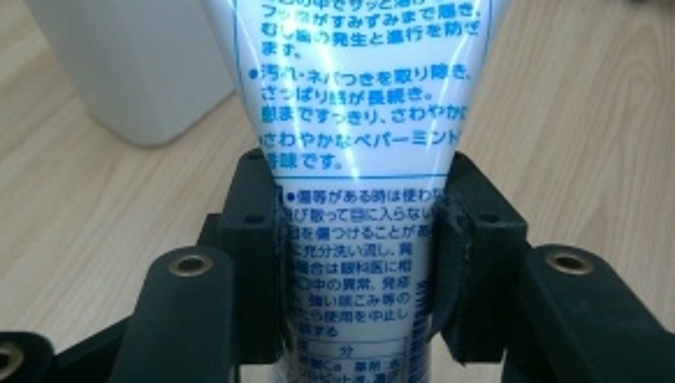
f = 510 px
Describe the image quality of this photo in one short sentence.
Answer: The photo is low-resolution and slightly soft, though much of the larger printed text is still readable.
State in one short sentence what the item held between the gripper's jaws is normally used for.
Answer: It is toothpaste, used for cleaning teeth and helping to prevent cavities.
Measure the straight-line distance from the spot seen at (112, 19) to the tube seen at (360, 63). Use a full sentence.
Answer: Going straight from the spot seen at (112, 19) to the tube seen at (360, 63) covers 6.1 inches.
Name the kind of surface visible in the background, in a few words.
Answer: Light wood-grain surface
